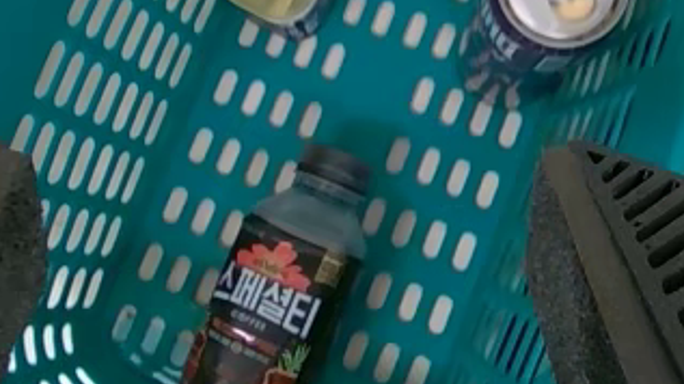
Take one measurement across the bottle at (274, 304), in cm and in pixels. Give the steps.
True size ≈ 6.1 cm
Edge pixels: (218, 282), (334, 329)
Size in the image = sqrt((334 - 218)^2 + (329 - 282)^2) = 125 px
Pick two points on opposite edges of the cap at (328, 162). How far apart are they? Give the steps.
True size ≈ 3.5 cm
Edge pixels: (303, 153), (368, 178)
Size in the image = sqrt((368 - 303)^2 + (178 - 153)^2) = 70 px
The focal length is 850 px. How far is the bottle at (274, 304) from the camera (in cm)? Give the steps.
Distance from the camera = focal length * true size / size in the image = 850 * 6.1 / 125 = 41.5 cm
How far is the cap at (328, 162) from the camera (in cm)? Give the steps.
Distance from the camera = focal length * true size / size in the image = 850 * 3.5 / 70 = 42.5 cm
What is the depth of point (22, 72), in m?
0.338
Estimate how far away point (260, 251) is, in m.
0.409
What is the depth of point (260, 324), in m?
0.402
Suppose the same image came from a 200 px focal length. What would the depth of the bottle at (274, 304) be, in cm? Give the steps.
Distance from the camera = focal length * true size / size in the image = 200 * 6.1 / 125 = 9.8 cm
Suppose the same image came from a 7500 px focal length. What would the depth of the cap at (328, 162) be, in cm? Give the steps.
Distance from the camera = focal length * true size / size in the image = 7500 * 3.5 / 70 = 375.0 cm
